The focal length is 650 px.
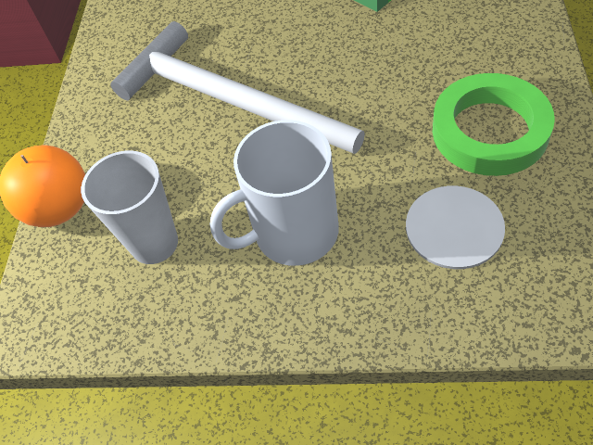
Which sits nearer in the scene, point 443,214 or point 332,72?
point 443,214

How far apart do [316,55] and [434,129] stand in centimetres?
17.9

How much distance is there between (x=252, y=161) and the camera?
57.1 cm

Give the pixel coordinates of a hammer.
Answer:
(223, 88)

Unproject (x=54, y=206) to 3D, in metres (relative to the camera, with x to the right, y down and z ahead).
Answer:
(-0.226, -0.015, 0.610)

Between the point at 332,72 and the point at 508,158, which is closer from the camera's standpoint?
the point at 508,158

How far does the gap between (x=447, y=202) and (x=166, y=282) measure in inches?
10.77

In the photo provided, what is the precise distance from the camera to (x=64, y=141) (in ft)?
2.36

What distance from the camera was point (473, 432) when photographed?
1.11 m

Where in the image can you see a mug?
(285, 216)

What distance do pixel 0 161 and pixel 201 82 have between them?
1052 millimetres

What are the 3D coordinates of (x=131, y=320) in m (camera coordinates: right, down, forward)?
(-0.149, 0.088, 0.588)

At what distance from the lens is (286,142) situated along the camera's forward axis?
0.57m

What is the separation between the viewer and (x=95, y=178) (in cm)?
56.6

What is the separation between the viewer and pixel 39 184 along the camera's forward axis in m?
0.60

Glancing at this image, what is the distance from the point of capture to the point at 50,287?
2.023ft

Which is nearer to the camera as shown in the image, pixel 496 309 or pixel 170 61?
pixel 496 309

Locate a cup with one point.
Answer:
(123,191)

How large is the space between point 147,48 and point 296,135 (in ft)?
0.92

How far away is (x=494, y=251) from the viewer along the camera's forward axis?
1.905 feet
